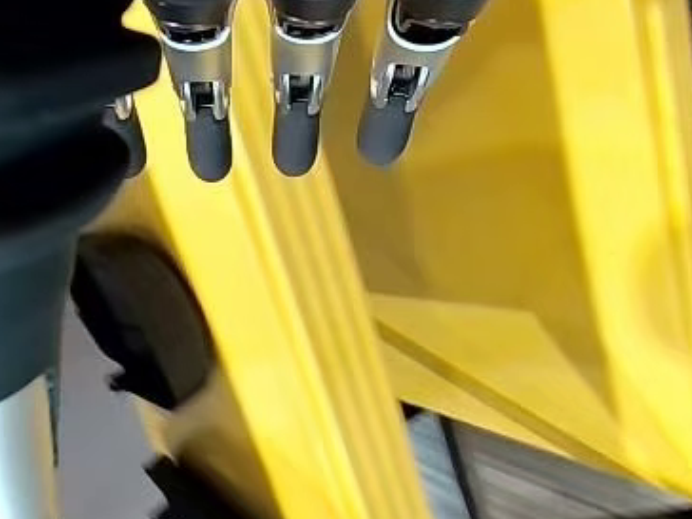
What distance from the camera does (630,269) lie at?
1.628 ft

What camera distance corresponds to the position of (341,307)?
263mm

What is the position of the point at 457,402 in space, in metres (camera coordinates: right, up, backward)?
(0.129, -0.169, -0.740)

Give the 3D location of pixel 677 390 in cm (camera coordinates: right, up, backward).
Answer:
(25.6, -10.2, -51.2)

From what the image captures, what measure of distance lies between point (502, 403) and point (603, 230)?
0.840ft

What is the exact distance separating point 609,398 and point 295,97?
0.506 m

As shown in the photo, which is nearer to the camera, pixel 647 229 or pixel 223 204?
pixel 223 204

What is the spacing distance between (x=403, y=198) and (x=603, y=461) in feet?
1.028

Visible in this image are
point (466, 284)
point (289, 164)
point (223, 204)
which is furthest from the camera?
point (466, 284)

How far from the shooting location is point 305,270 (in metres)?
0.250

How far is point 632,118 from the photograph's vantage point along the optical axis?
1.451ft

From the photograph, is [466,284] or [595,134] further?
[466,284]

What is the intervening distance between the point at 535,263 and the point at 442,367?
0.217 meters

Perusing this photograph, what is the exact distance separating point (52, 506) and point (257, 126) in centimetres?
17.7

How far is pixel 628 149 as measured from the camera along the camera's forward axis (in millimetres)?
455

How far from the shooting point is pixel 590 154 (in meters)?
0.479

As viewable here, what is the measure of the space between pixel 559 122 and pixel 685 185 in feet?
0.313

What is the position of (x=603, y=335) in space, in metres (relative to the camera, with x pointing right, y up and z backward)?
(0.213, -0.064, -0.542)

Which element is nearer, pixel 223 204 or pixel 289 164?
pixel 289 164

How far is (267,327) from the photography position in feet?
0.864

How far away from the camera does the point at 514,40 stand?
19.08 inches

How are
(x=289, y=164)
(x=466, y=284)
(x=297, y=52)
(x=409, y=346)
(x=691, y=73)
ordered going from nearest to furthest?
(x=297, y=52)
(x=289, y=164)
(x=691, y=73)
(x=466, y=284)
(x=409, y=346)

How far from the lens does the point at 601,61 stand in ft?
1.445
